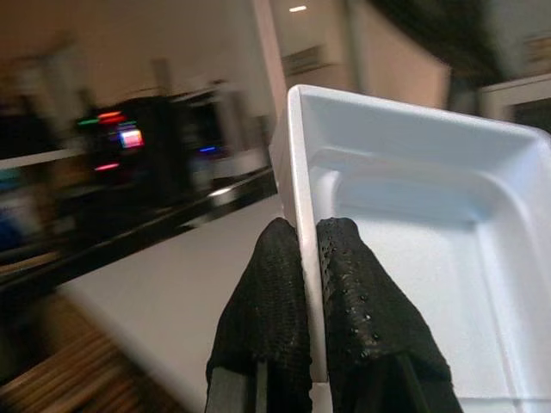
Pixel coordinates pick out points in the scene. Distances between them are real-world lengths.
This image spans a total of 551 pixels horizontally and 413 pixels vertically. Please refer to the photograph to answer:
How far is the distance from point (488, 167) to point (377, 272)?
0.365 ft

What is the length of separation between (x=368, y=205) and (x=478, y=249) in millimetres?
54

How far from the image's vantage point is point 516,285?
0.141 metres

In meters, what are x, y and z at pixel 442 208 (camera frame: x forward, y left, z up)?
(0.156, -0.073, -0.002)

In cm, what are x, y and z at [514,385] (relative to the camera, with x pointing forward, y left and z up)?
(12.6, -8.5, -6.5)

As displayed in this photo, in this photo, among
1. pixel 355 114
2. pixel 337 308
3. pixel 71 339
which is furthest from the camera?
pixel 71 339

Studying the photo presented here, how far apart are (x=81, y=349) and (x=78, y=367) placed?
0.065m

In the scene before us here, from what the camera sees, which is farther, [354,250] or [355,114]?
[355,114]

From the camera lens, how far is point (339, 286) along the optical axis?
0.066 metres

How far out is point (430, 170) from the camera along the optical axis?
0.147 m

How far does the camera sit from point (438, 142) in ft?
0.457

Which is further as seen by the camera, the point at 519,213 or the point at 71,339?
the point at 71,339

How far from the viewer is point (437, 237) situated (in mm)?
152

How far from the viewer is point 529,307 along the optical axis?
0.445 feet

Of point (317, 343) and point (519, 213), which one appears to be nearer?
point (317, 343)

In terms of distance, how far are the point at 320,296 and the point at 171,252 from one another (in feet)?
2.545

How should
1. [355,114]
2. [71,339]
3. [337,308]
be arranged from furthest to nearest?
[71,339] > [355,114] > [337,308]

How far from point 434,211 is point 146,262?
731 millimetres

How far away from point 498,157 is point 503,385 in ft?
0.292

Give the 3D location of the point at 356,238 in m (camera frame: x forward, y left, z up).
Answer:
(0.079, -0.018, -0.008)

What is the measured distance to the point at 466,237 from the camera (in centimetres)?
15.6

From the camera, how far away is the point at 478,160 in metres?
0.148

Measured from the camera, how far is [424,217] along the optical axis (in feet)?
0.509
